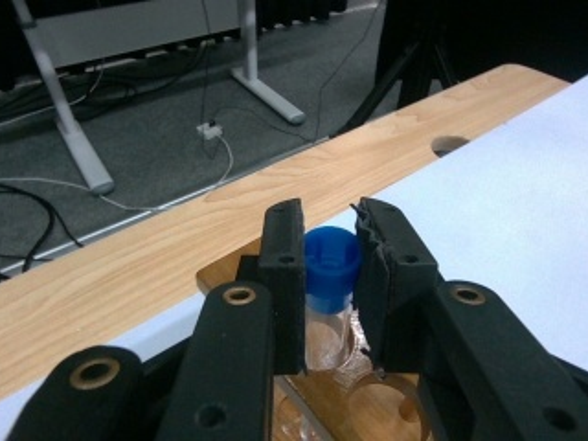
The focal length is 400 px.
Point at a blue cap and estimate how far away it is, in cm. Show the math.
Pixel: (331, 243)
Endpoints: (332, 226), (332, 313)
Span in pixels = 313 - 226 = 87 px
Physical span ≈ 2.1 cm
Distance = focal length · physical span / span in pixels = 400 · 2.1 / 87 = 9.7 cm
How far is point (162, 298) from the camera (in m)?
0.256
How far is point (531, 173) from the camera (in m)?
0.332
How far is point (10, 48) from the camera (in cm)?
156.7
